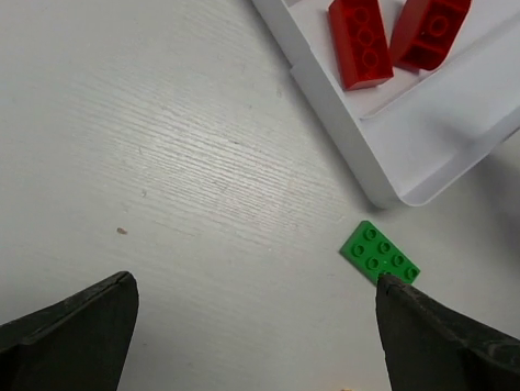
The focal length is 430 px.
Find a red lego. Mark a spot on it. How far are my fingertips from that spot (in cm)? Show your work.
Where the fingertips would meet: pixel (254, 283), depth ≈ 14.9 cm
Red lego: pixel (438, 4), depth ≈ 30.7 cm
Ahead = object depth - fingertip depth = 30.7 - 14.9 = 15.8 cm
Right of the fingertips ≈ 12.6 cm
Down from the fingertips ≈ -18.2 cm
Total distance = √(ahead² + right² + down²) = √(15.8² + 12.6² + (-18.2)²) = 27.2 cm
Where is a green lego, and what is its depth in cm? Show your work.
Position in the image: (370, 252)
Edge pixels: (365, 276), (393, 245)
Size in the image = √((393 - 365)² + (276 - 245)²) = 42 px
Actual size ≈ 3.3 cm
Distance = focal length · actual size / size in the image = 430 · 3.3 / 42 = 33.8 cm
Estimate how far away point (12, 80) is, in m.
0.273
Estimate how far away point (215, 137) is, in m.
0.309
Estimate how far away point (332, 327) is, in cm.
33.6
